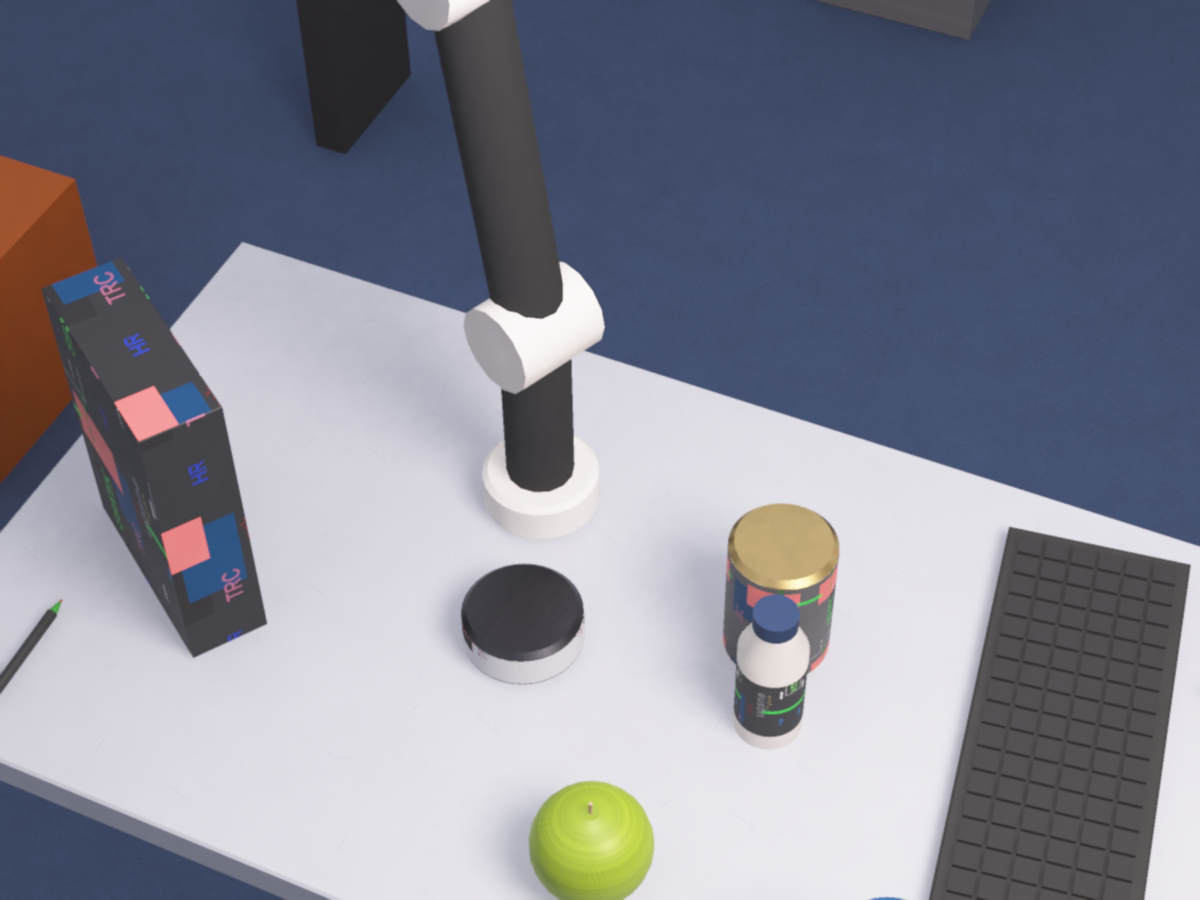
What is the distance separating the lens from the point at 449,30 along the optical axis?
1280 millimetres

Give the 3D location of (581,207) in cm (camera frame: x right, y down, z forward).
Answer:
(-2.4, -31.3, 275.7)

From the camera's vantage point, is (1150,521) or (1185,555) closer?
(1185,555)

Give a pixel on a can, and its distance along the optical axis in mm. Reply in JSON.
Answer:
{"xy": [784, 567], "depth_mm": 1394}

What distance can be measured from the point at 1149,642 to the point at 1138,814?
141 millimetres

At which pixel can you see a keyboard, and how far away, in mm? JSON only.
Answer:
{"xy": [1065, 726], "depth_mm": 1424}

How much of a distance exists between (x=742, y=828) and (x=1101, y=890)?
0.754 ft

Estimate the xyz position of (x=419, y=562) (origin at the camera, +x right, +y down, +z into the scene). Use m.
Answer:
(-0.130, 0.081, 1.542)

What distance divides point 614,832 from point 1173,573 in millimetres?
466

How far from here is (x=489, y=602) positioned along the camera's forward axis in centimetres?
147.2

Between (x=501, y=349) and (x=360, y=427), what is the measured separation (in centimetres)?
24.4

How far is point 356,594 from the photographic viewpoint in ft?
4.995

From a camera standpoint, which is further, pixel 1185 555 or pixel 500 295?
pixel 1185 555

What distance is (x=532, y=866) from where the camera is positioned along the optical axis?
4.383 feet

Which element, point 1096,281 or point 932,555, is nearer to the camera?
point 932,555

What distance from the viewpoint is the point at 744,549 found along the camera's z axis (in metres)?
1.405

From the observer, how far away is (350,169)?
281.2 cm

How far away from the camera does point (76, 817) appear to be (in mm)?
2149

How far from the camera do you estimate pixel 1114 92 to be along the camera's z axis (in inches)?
114.28
